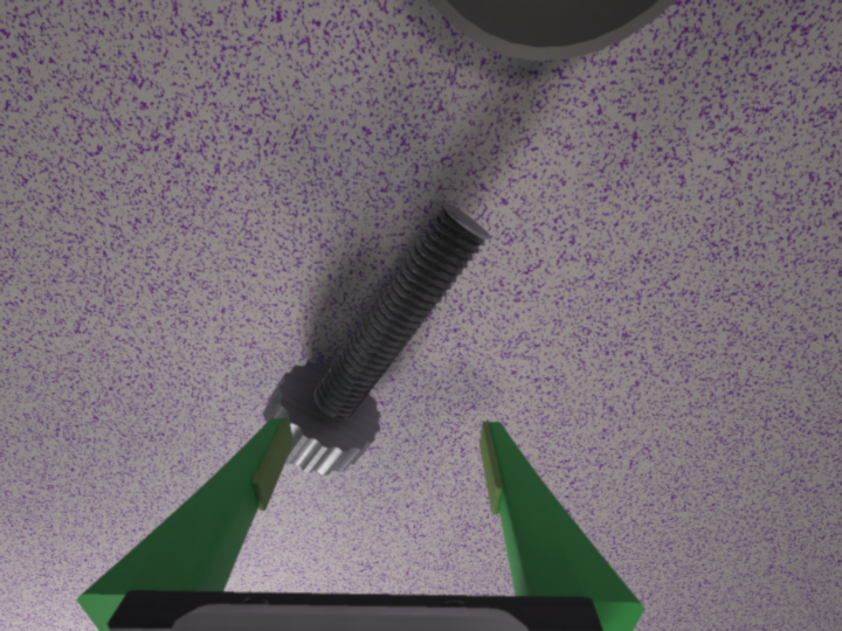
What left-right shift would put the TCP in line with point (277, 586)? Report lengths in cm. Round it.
left 9 centimetres
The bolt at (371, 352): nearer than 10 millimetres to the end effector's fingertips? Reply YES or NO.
NO
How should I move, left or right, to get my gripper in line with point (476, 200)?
right
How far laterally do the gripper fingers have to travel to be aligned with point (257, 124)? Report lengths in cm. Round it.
left 5 centimetres
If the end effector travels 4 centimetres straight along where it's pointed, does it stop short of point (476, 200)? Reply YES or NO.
YES
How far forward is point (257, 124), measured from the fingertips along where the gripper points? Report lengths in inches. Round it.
2 inches
